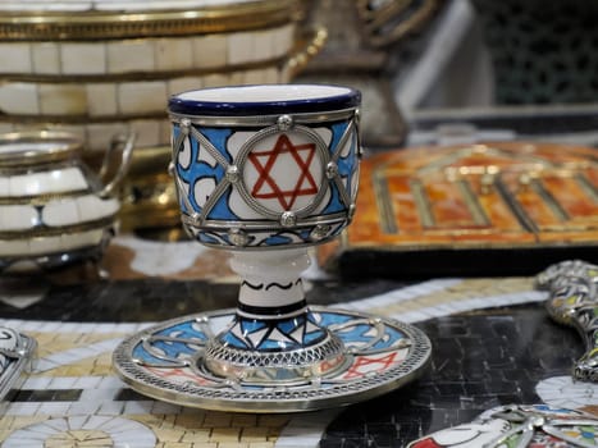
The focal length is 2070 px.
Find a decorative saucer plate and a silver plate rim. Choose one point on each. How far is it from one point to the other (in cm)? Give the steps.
Decorative saucer plate: at (197, 387), depth ~ 87.4 cm
Silver plate rim: at (274, 396), depth ~ 86.5 cm
Offset in the image plane ~ 3.3 cm
Depth offset = 87.4 - 86.5 = 0.9 cm
Total distance = sqrt(offset in the image plane**2 + depth offset**2) = sqrt(3.3**2 + 0.9**2) = 3.4 cm
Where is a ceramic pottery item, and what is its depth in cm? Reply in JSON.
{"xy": [269, 233], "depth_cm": 88.6}
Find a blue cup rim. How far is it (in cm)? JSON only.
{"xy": [263, 100], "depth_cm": 91.3}
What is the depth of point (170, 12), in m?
1.196
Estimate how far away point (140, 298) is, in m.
1.093
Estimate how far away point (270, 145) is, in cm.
87.4
